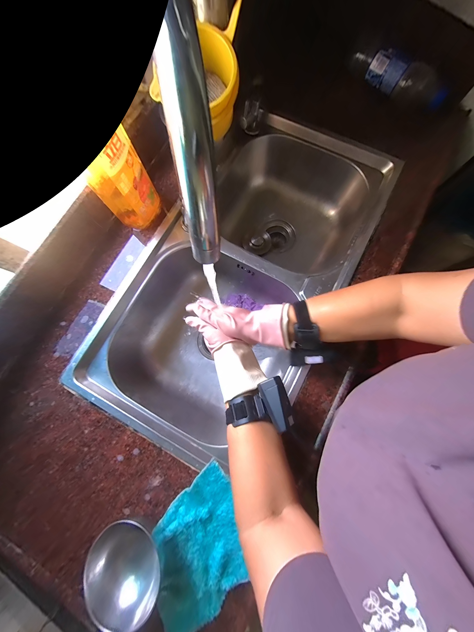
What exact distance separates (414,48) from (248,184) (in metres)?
0.472

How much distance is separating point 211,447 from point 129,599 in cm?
19.6

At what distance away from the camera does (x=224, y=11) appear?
0.242m

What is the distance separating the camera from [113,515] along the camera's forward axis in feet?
1.081

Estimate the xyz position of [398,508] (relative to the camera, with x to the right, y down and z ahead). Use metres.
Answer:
(0.110, 0.131, 0.136)

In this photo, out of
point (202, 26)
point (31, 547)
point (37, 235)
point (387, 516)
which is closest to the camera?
point (387, 516)

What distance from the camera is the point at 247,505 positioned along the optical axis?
0.224 meters

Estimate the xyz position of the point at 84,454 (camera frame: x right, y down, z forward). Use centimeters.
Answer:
(-26.5, 23.9, 34.6)

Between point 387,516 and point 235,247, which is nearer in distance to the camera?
point 387,516

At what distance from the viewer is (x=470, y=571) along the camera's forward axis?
10.9 cm

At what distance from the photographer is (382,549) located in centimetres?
13.4

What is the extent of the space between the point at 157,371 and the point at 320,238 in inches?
22.93

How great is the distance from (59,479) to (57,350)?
220 millimetres

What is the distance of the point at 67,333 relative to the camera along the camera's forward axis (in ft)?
1.266

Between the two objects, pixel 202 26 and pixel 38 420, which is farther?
pixel 38 420

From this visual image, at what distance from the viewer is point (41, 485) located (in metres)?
0.337

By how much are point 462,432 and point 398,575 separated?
0.106 metres

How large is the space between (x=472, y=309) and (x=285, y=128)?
0.537 metres

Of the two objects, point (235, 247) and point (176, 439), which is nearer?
point (176, 439)

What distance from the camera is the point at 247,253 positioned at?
432 mm

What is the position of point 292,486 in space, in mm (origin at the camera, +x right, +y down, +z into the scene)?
(68, 212, 248)

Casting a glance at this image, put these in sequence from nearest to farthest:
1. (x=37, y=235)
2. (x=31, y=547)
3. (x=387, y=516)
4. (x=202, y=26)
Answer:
(x=387, y=516), (x=202, y=26), (x=31, y=547), (x=37, y=235)

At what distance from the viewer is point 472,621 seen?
0.302ft
